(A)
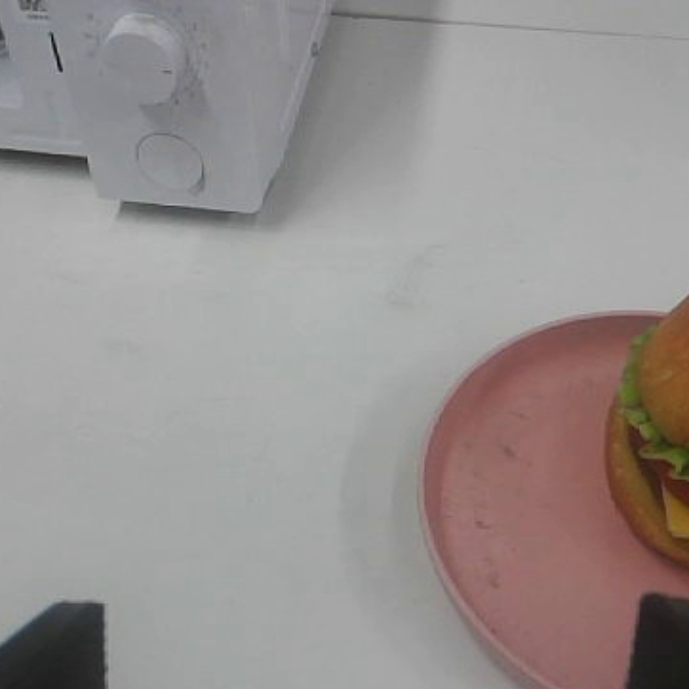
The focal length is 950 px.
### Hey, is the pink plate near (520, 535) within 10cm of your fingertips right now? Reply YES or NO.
NO.

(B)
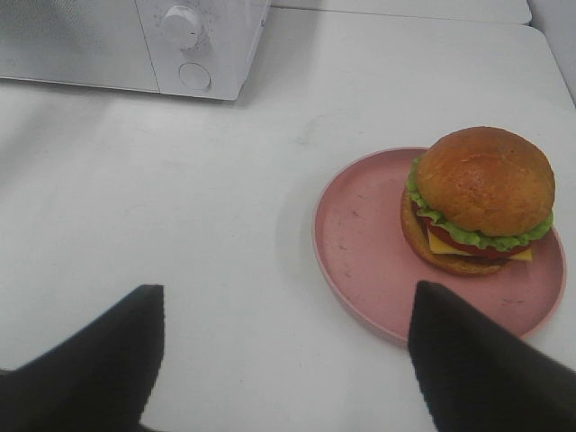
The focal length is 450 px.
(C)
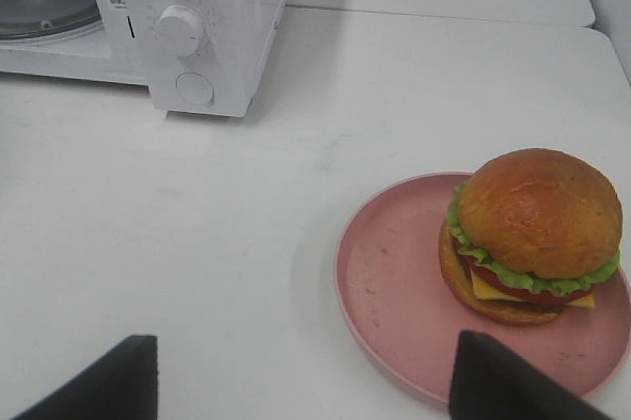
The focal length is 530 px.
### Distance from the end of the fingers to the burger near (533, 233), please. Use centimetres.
26.4cm.

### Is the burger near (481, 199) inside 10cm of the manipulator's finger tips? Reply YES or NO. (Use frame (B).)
NO.

